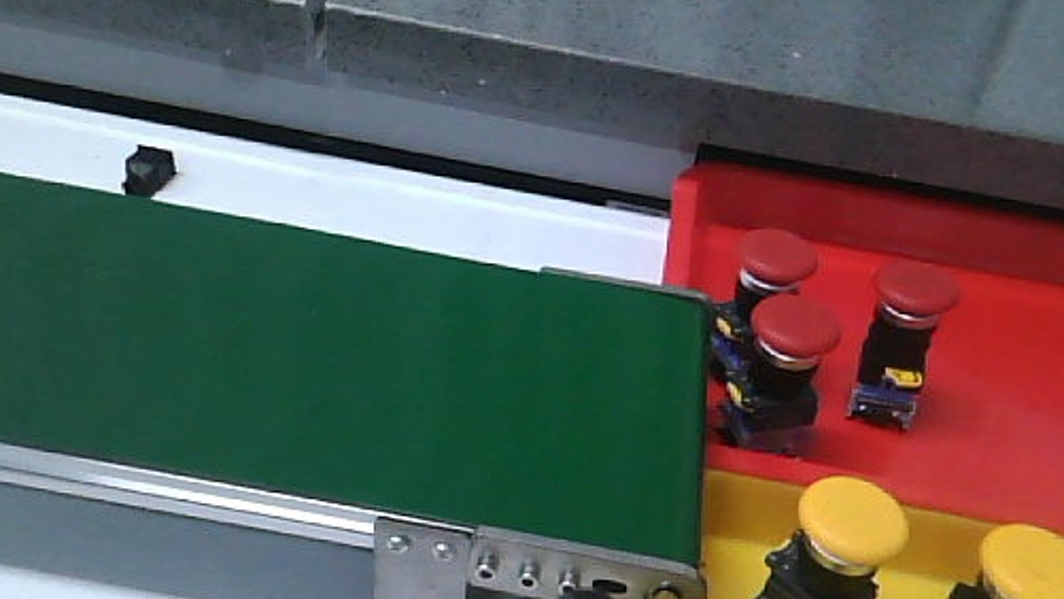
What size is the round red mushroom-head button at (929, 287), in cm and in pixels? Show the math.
Real size ≈ 3.7 cm
Edge pixels: (876, 287), (958, 287)
Apparent size = 958 - 876 = 82 px
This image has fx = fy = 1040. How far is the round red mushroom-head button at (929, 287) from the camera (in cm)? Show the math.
Depth = focal length × real size / apparent size = 1040 × 3.7 / 82 = 46.9 cm
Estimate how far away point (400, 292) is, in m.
0.437
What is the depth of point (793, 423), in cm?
46.3
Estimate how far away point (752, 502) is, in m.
0.441
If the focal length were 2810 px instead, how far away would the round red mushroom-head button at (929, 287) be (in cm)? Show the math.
Depth = focal length × real size / apparent size = 2810 × 3.7 / 82 = 126.8 cm
